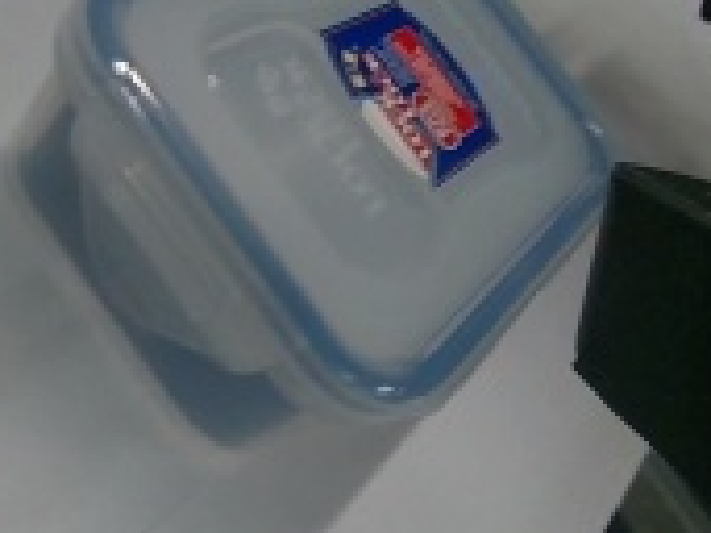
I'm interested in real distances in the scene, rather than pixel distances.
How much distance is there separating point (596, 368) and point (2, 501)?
9.9cm

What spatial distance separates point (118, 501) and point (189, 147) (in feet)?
0.223

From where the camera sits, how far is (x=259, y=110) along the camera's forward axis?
153mm

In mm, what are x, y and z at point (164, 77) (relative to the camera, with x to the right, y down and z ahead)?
(-31, -31, 142)

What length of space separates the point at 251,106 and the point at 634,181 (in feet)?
0.234

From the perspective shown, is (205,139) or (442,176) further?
(442,176)

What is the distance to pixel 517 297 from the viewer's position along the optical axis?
7.00 inches

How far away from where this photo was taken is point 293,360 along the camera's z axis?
142 mm

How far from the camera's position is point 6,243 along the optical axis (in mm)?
167

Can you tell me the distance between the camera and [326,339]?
14.3 cm

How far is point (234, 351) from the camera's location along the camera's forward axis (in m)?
0.148

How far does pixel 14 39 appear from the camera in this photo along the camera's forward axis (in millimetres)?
190

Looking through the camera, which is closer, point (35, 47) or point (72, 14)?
point (72, 14)

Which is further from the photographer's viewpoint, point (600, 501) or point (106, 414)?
point (600, 501)

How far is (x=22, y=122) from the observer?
182mm

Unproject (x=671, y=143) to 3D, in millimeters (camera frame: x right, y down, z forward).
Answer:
(122, -49, 391)

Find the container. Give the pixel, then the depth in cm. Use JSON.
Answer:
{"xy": [338, 147], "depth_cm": 16.2}

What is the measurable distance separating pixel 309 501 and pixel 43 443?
6.1 centimetres
